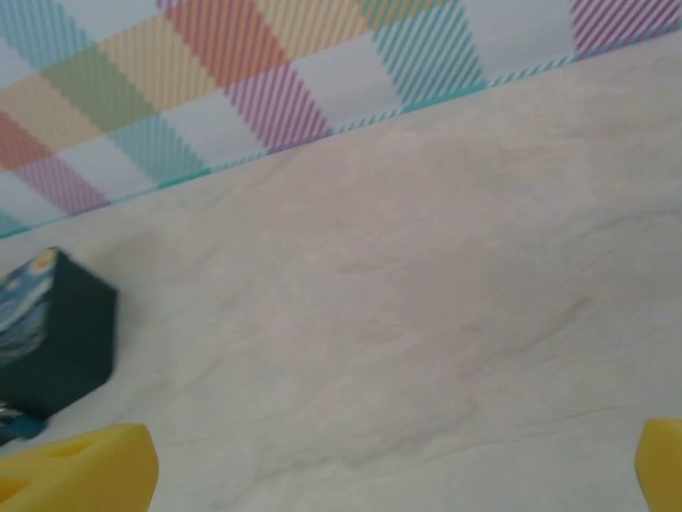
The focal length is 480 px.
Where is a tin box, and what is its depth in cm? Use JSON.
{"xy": [48, 335], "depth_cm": 38.9}
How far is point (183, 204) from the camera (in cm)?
56.0
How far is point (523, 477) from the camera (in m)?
0.259
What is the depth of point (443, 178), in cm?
41.4
